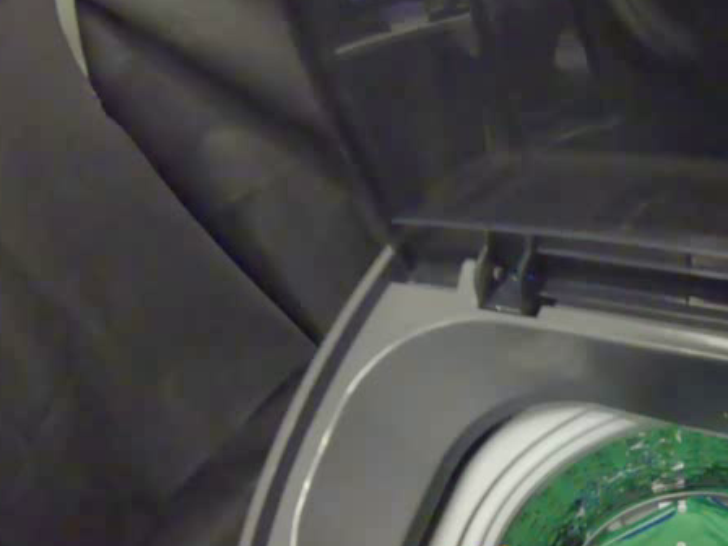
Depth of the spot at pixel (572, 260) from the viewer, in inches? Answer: ~8.4 inches
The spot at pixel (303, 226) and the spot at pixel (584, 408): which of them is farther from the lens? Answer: the spot at pixel (303, 226)
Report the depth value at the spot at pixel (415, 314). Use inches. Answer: ~10.6 inches
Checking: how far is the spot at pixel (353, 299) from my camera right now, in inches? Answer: ~11.1 inches
